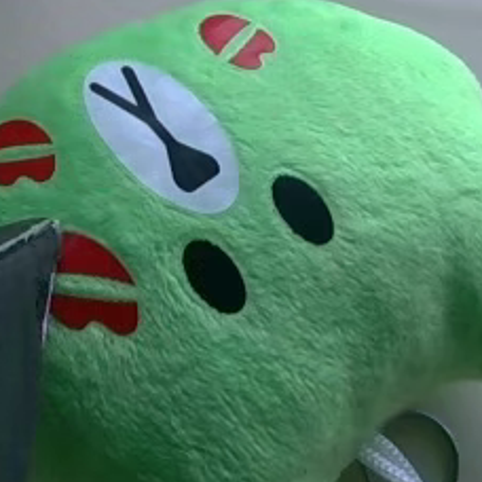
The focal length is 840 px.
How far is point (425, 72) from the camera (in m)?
0.13
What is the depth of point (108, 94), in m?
0.12
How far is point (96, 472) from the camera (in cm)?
10.2
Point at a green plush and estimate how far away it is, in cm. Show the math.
Location: (233, 261)
Opposite edges: (60, 53), (371, 432)
Size in the image = √((371 - 60)² + (432 - 53)²) = 490 px
Physical size ≈ 7.2 cm
Depth = focal length · physical size / size in the image = 840 · 7.2 / 490 = 12.3 cm
